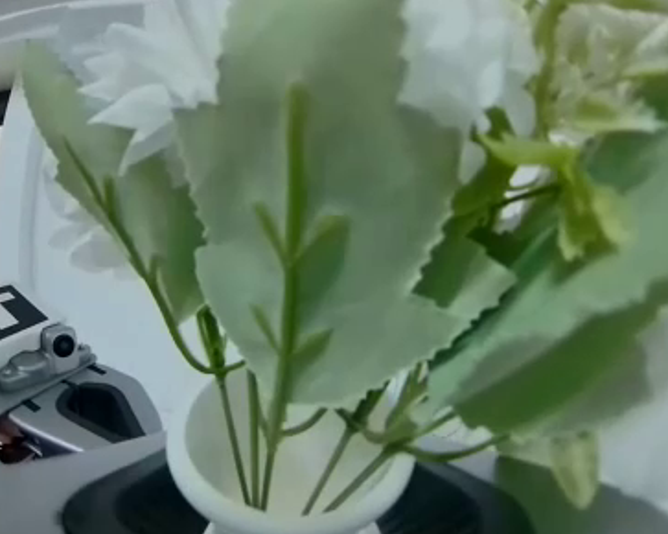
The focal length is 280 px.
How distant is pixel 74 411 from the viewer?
127 millimetres

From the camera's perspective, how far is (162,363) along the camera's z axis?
2.016 feet

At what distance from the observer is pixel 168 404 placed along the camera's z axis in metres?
0.62

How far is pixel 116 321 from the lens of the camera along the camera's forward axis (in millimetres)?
564

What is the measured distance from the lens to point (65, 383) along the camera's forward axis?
13.1 centimetres

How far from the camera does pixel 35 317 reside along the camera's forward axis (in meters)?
0.14
